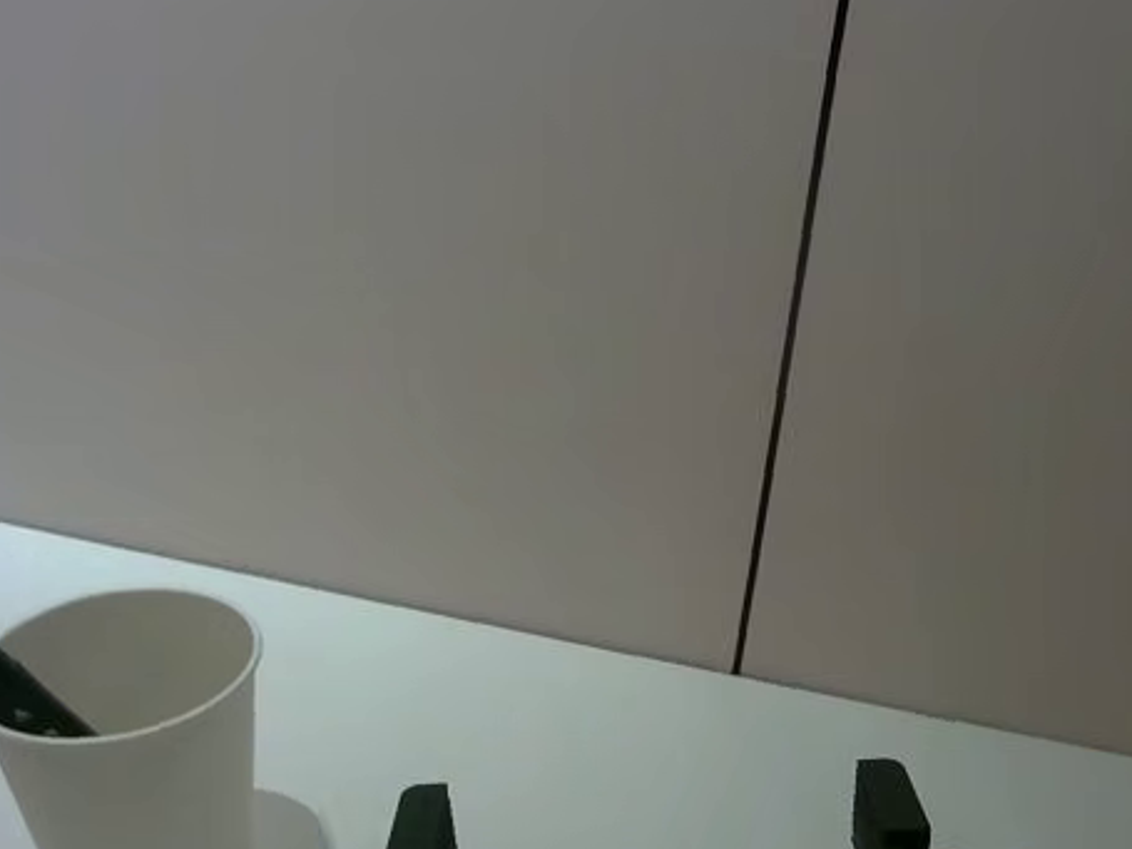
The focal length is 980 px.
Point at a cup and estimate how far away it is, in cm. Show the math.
Pixel: (120, 778)
Edge pixels: (1, 771), (253, 778)
Apparent span = √((253 - 1)² + (778 - 771)²) = 252 px
Actual span ≈ 8.1 cm
Distance from the camera = focal length × actual span / apparent span = 980 × 8.1 / 252 = 31.5 cm
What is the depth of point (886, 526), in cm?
46.9
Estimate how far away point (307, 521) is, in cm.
54.8
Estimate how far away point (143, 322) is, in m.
0.516
